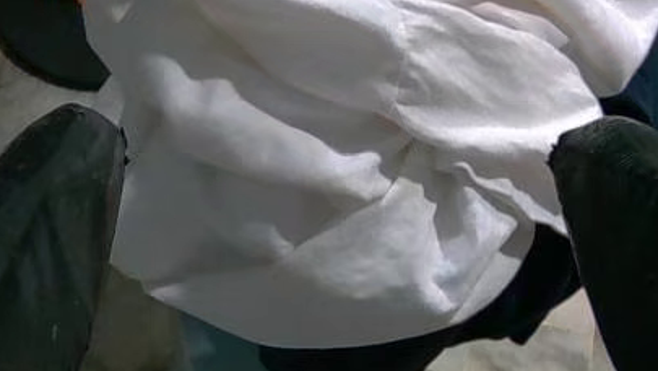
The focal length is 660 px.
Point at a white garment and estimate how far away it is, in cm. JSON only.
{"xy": [353, 44], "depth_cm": 23.8}
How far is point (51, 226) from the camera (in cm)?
7.1
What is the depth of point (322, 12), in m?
0.24
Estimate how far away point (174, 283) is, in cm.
30.0
